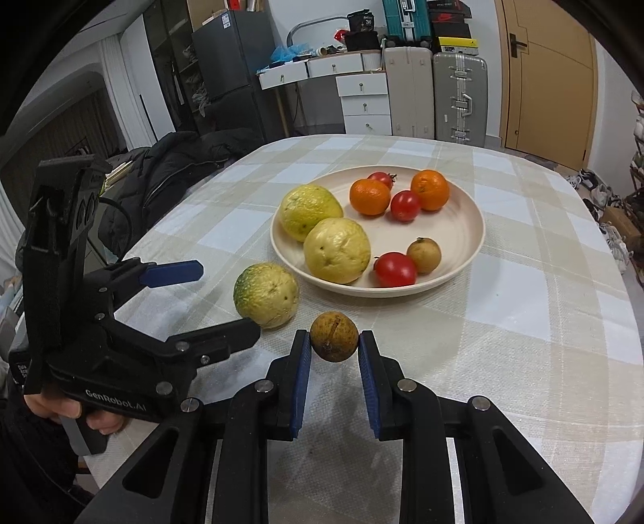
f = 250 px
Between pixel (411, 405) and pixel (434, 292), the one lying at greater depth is pixel (434, 292).
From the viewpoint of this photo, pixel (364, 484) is 10 centimeters away.
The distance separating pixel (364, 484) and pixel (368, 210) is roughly 22 centimeters.
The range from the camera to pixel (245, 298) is 15 centimeters.
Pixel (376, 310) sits 17 centimeters from the camera.
